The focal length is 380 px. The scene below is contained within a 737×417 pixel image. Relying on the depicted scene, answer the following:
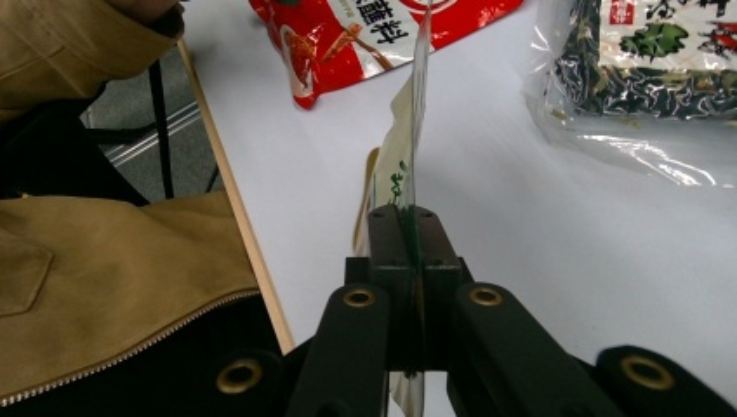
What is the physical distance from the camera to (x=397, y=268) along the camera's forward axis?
0.255 ft

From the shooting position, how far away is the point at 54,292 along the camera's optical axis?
23.3 centimetres

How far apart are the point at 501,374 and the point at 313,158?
9.64 inches

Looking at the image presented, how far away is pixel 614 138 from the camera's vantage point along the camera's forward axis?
0.723ft

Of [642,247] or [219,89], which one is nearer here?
[642,247]

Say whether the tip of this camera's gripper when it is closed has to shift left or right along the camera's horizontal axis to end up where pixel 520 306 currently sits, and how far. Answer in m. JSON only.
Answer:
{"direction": "right", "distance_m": 0.018}

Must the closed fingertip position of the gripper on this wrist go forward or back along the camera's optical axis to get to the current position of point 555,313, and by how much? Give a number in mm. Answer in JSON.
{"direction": "forward", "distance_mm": 91}

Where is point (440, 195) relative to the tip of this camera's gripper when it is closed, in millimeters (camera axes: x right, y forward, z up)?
(38, 134, 15)

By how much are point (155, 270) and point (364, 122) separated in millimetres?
183

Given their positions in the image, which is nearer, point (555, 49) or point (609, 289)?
point (609, 289)

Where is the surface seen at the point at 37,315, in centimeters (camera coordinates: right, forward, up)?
(-19.5, 22.1, -6.3)

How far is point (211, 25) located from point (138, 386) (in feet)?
1.073

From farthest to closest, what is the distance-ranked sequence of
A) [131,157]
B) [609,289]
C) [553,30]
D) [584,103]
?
[131,157] > [553,30] > [584,103] > [609,289]

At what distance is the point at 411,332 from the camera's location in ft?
0.260

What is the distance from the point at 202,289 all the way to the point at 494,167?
0.713 ft

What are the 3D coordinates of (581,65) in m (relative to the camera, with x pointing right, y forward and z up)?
(0.134, 0.236, 0.090)

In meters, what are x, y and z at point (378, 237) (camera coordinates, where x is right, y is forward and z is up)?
(0.002, 0.091, -0.007)

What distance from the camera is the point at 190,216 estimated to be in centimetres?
33.6

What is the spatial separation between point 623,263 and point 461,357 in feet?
0.597

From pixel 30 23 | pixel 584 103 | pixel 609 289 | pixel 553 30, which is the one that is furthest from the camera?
pixel 30 23

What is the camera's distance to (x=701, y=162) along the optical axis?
211 millimetres

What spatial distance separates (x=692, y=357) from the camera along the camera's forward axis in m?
0.182

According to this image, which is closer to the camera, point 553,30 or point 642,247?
point 642,247

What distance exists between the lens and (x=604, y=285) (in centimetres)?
20.3

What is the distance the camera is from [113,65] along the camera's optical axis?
1.013 feet

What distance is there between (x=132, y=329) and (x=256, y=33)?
0.270 metres

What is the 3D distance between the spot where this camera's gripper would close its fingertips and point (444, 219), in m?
0.133
